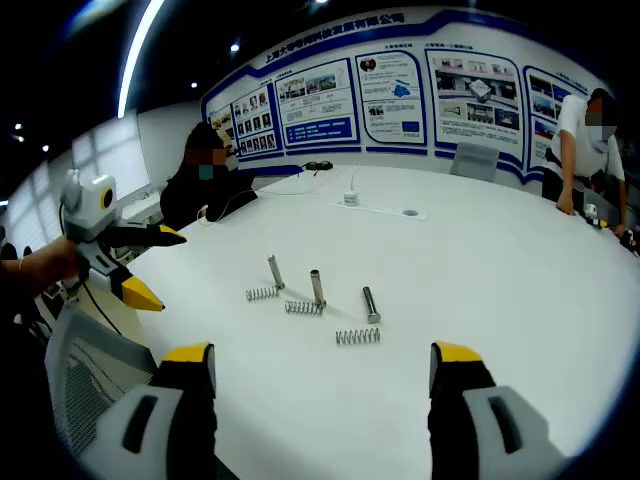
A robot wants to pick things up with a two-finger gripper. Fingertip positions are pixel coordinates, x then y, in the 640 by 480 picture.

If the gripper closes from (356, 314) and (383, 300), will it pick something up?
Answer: Yes

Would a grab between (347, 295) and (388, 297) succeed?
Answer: Yes

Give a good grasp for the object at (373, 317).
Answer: [[358, 307], [381, 304]]

